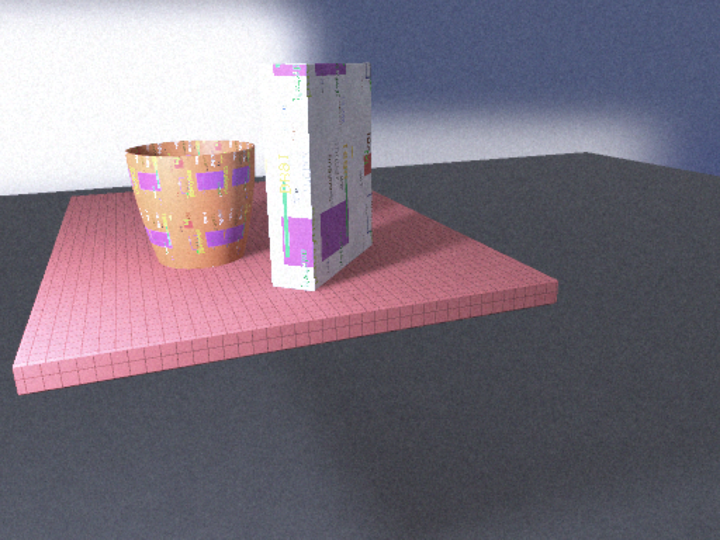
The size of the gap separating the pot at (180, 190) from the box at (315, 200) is 0.067 metres.
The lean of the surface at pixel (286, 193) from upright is 0°.
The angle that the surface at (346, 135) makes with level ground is 90°.
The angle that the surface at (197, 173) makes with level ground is 86°.
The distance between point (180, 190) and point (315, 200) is 0.167 metres.
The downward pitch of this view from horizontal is 19°.
